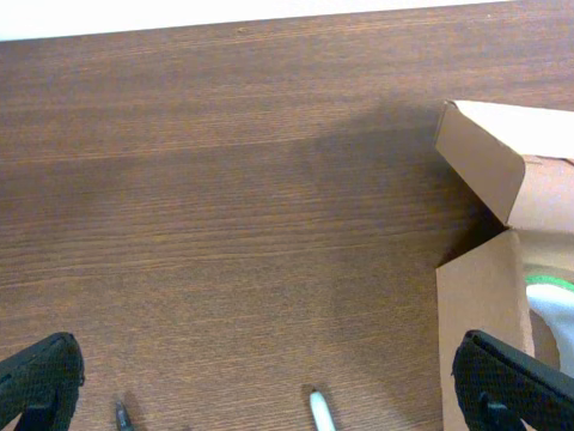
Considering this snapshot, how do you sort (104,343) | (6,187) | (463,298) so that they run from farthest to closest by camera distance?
(6,187)
(104,343)
(463,298)

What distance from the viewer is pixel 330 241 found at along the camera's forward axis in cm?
31.7

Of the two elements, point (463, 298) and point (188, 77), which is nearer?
point (463, 298)

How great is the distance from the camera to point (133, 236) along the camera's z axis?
1.019 feet

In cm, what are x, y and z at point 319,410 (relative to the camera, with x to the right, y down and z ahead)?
(2.2, 13.1, 26.2)

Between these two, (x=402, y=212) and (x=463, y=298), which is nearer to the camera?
(x=463, y=298)

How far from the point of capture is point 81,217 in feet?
1.032

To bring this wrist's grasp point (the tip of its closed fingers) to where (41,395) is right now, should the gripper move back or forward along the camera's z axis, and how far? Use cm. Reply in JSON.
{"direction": "back", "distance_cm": 1.7}

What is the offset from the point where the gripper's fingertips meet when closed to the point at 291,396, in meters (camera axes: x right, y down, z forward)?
(0.007, 0.094, 0.177)

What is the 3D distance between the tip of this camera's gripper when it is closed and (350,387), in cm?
20.8

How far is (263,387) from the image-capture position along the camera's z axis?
0.274 metres

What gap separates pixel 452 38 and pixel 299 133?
0.200 meters

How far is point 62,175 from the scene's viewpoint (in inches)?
12.90

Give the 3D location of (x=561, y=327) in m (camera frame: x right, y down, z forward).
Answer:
(0.199, 0.081, 0.285)

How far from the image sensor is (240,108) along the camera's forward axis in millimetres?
361

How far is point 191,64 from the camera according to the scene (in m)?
0.378

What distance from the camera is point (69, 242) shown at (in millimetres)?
306

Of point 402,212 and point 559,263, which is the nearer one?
point 559,263

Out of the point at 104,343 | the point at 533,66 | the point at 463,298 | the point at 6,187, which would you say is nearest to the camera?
the point at 463,298

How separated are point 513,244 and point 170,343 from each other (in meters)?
0.233

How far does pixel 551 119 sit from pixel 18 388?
37.8cm

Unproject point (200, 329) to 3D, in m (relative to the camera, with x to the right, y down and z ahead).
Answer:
(-0.065, 0.085, 0.286)

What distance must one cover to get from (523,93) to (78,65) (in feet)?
1.427

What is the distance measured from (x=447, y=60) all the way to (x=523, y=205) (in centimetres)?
22.6

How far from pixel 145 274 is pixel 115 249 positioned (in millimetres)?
33

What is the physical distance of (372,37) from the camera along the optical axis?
15.75 inches

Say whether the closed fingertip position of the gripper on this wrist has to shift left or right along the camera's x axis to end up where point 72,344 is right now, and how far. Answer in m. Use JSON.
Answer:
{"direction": "left", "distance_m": 0.047}
